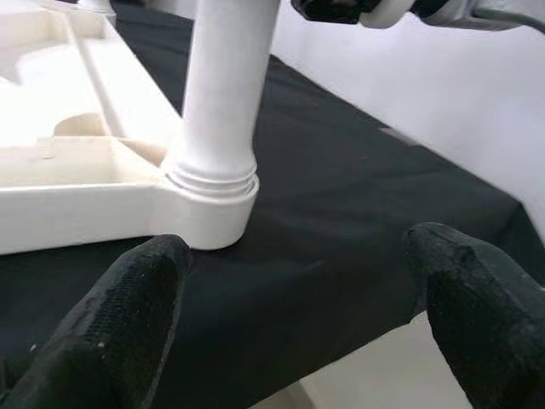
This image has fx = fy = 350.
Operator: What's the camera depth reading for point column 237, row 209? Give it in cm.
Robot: approximately 20.9 cm
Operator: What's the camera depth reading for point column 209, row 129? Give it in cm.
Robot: approximately 18.9 cm
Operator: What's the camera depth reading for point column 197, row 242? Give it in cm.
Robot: approximately 21.1 cm
